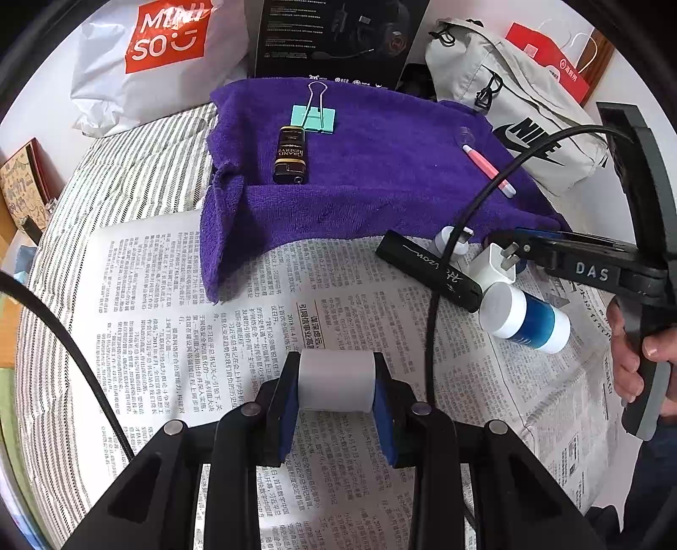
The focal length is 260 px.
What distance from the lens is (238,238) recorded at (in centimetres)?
12.7

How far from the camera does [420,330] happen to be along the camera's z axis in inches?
5.80

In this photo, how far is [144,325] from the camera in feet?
0.37

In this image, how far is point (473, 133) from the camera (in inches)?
10.78

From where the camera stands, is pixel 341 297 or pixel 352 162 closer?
pixel 341 297

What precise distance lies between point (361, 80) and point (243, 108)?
0.673 ft

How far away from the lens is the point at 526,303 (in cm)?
13.1

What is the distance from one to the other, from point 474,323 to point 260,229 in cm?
14.8

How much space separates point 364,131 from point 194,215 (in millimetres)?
188

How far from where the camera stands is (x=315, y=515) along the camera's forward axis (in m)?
0.09

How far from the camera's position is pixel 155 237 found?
13.6cm

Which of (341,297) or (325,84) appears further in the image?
(325,84)

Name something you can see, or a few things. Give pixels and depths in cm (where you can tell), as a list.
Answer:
- white shopping bag (157, 55)
- dark lighter (290, 155): 17.5 cm
- striped bed cover (140, 169): 16.5 cm
- teal binder clip (313, 116): 20.6 cm
- printed newspaper (178, 296): 12.6 cm
- white plug adapter (495, 265): 15.0 cm

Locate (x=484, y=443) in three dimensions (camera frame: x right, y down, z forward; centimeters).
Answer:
(4.6, 4.6, 6.1)

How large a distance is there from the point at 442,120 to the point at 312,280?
0.30 metres

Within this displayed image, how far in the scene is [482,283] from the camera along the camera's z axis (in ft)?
0.52

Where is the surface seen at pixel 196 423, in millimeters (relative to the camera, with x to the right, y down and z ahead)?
(-66, 62, 100)

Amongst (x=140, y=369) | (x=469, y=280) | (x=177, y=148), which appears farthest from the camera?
(x=177, y=148)
